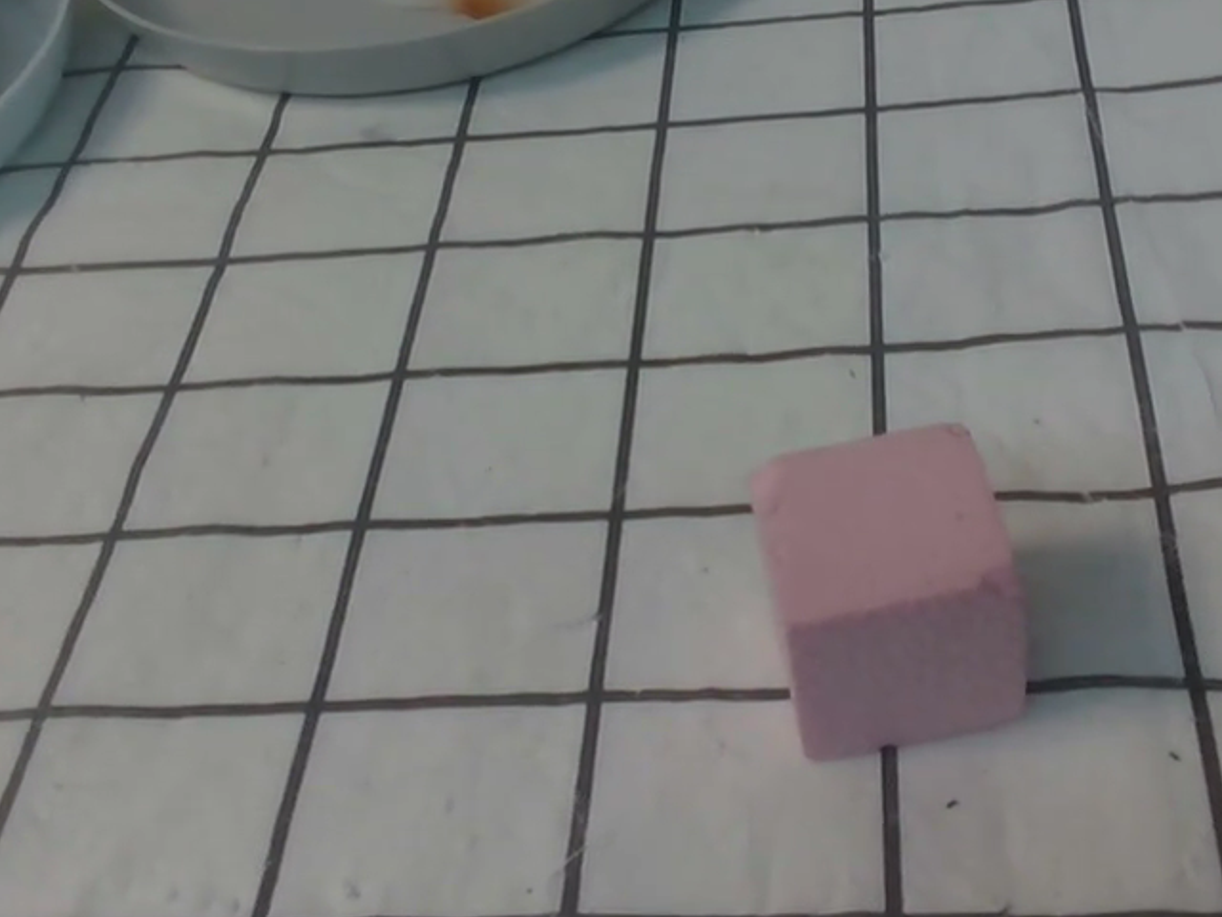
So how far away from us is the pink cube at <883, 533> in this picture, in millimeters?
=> 257 mm
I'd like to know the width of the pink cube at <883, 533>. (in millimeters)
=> 34 mm
